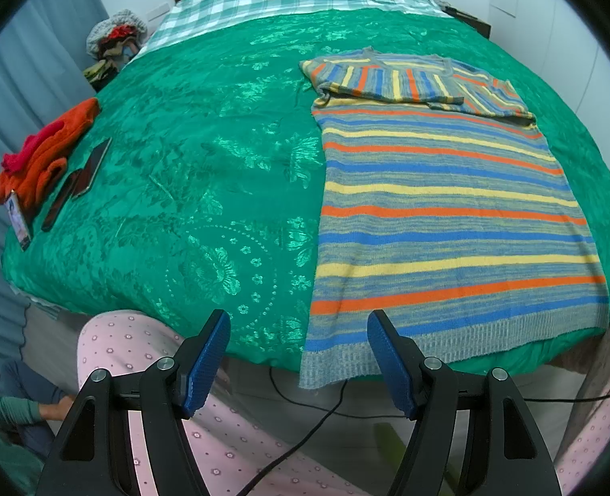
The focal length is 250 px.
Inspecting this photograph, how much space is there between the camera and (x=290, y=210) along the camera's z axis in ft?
0.726

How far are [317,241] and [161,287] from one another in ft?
0.494

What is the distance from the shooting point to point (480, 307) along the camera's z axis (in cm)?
16.0

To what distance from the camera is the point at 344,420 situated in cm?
58.2

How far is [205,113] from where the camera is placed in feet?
1.081

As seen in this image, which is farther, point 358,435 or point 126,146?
point 358,435

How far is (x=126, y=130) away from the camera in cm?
37.9

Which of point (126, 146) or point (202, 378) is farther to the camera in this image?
point (126, 146)

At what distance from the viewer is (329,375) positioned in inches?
6.13

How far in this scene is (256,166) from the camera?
253 mm

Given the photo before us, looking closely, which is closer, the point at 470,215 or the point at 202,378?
the point at 202,378

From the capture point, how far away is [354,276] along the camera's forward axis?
18.6 centimetres

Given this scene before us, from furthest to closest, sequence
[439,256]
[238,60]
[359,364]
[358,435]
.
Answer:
[358,435] → [238,60] → [439,256] → [359,364]

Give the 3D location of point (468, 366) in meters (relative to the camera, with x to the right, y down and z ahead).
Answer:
(0.136, 0.098, 0.154)

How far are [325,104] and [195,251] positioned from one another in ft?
0.812

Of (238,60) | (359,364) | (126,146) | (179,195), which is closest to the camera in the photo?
(359,364)

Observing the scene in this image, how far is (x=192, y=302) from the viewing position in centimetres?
19.2

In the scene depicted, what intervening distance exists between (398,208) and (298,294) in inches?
4.52

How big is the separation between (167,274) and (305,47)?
21.03 inches

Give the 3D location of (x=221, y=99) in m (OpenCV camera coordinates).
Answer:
(-0.140, -0.252, 0.344)

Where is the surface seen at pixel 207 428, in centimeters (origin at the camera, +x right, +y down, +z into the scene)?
(-6.3, 12.0, 12.2)

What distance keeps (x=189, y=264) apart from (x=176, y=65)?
731 millimetres

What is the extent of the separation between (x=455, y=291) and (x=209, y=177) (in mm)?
272
